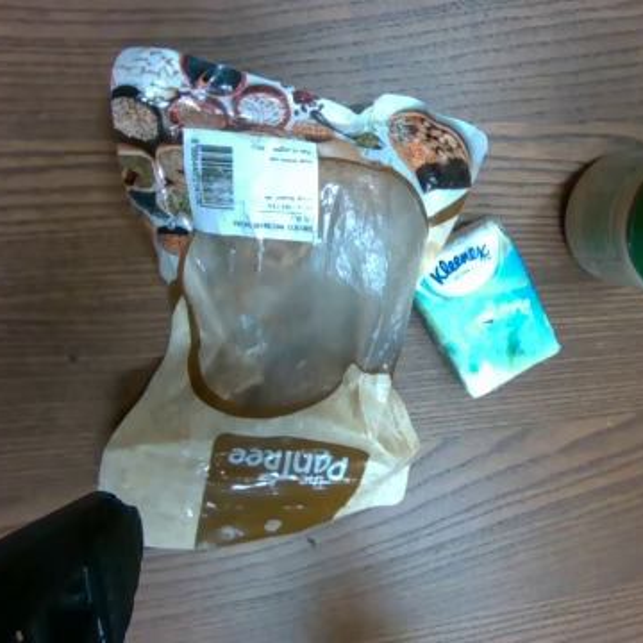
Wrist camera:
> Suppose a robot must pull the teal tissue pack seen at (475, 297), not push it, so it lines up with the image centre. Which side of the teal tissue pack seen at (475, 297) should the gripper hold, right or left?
Left.
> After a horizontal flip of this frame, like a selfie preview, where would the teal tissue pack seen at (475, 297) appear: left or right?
Left.
